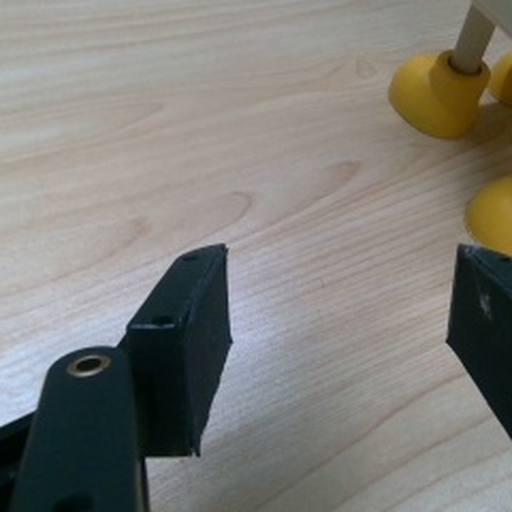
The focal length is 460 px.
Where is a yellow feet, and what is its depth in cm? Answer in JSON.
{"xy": [434, 94], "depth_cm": 20.5}
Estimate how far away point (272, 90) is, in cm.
22.1
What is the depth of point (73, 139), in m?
0.191
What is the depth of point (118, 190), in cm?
17.9
